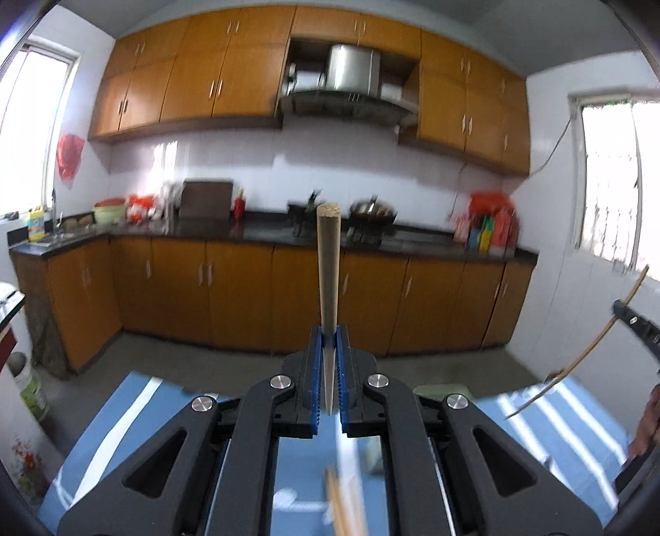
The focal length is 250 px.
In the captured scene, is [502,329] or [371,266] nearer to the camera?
[371,266]

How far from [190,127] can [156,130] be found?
0.959 ft

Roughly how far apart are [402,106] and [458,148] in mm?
512

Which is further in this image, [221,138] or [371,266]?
[221,138]

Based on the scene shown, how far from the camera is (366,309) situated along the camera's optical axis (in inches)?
59.04

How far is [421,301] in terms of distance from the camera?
5.000ft

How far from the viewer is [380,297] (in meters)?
1.49

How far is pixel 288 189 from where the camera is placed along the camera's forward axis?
1.81 meters

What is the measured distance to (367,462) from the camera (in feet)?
1.04

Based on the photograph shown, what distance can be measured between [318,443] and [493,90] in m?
2.38

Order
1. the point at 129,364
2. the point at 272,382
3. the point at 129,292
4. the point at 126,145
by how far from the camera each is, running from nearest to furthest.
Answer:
the point at 272,382 → the point at 129,364 → the point at 129,292 → the point at 126,145

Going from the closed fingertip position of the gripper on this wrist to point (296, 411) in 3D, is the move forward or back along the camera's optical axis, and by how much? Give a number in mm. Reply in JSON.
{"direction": "back", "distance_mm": 63}

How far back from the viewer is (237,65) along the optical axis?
1.17m

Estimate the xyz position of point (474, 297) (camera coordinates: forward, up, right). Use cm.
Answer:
(156.3, -20.7, 101.3)

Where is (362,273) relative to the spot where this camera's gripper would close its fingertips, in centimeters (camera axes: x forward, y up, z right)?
(129.9, 0.5, 18.9)

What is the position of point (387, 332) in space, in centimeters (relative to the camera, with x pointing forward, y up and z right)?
(156.9, -41.4, 37.1)

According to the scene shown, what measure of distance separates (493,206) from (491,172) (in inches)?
17.19

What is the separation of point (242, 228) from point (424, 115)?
1407mm

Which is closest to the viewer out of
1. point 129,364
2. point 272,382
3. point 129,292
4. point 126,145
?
point 272,382

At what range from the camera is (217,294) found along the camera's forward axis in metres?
1.38

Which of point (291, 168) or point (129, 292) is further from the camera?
point (291, 168)

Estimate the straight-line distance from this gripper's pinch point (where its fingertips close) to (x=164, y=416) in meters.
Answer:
0.44

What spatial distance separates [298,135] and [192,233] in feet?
3.42

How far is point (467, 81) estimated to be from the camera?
131.3 cm

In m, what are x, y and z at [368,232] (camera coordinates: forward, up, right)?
(1.645, 0.232, 0.255)

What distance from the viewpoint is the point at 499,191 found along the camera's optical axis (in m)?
1.95

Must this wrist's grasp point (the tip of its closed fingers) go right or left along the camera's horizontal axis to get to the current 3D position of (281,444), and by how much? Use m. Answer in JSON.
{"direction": "left", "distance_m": 0.079}
